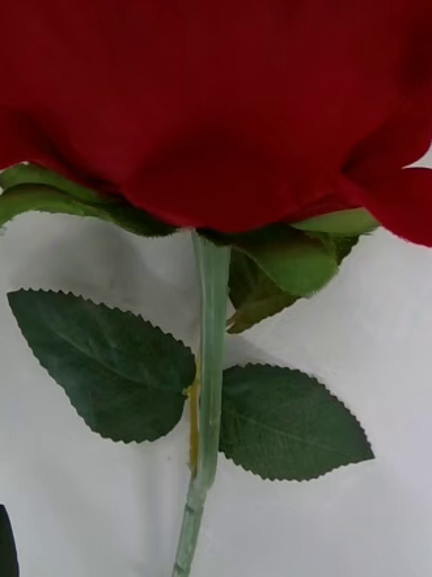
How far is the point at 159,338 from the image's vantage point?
0.457 feet

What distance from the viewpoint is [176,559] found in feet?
0.575

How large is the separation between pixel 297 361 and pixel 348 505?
57mm

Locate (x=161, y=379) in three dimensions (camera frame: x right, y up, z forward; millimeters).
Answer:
(-14, -24, 139)

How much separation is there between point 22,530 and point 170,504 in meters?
0.049

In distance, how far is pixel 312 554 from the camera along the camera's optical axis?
6.92 inches

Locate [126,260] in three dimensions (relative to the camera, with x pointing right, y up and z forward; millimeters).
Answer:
(-23, 7, 136)

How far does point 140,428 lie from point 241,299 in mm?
44

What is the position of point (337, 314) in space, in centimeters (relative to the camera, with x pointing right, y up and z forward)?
(3.4, -0.7, 14.2)

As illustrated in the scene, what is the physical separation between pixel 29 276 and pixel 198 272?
0.045 m

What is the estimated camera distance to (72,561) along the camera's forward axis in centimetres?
17.5

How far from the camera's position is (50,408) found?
0.153 m

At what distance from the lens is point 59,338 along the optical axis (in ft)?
0.428

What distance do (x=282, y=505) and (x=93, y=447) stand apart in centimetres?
6.3

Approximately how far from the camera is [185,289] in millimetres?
139

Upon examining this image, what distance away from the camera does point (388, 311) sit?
14.2cm

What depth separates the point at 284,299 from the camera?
5.45 inches

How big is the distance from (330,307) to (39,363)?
3.07 inches
